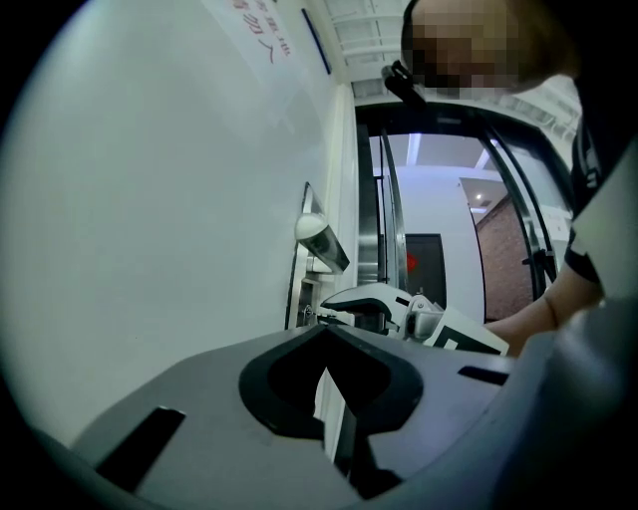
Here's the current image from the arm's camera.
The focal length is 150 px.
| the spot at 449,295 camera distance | 10 feet. |
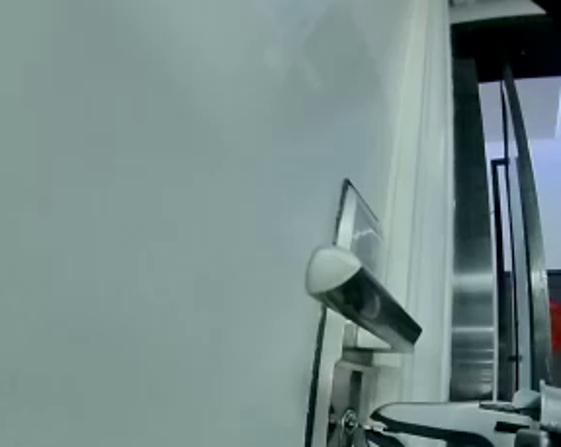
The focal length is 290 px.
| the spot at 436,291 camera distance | 1 foot. |
